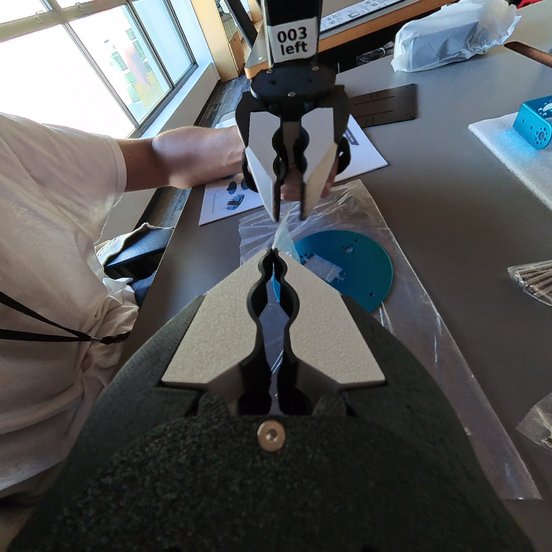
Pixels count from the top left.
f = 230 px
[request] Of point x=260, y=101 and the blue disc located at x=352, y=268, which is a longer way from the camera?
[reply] The blue disc located at x=352, y=268
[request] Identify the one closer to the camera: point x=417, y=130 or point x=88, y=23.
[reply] Point x=417, y=130
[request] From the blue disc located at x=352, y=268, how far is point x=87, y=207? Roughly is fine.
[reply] Approx. 41 centimetres
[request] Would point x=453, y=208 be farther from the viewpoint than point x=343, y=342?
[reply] Yes
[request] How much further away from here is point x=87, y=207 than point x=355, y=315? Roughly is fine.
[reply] Approx. 28 centimetres
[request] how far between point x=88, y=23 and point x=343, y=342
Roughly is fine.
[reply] Approx. 347 centimetres
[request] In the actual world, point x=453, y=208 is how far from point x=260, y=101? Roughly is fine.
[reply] Approx. 22 centimetres
